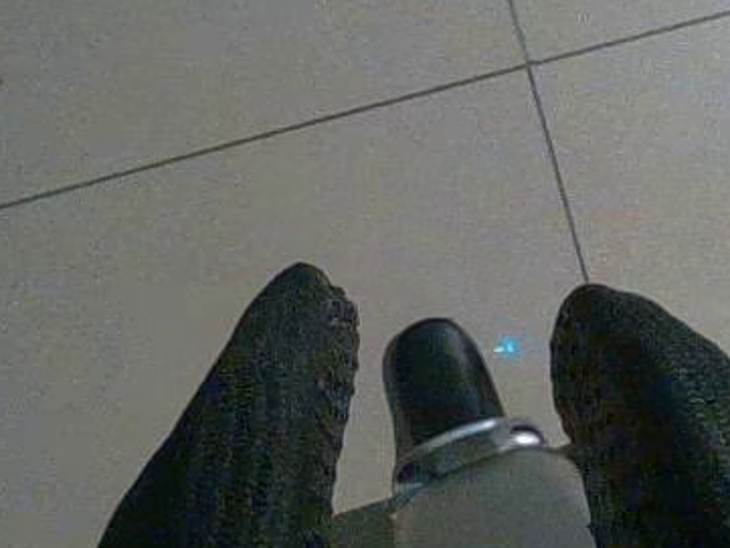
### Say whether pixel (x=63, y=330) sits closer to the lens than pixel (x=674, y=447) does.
No

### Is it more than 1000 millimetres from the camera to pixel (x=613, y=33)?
No

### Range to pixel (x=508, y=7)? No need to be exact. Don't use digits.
Six hundred twenty-seven millimetres

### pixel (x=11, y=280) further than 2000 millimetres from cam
No

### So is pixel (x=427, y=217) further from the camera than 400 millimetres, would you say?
Yes

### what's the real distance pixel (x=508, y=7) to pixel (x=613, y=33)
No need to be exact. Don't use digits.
Eighty-three millimetres

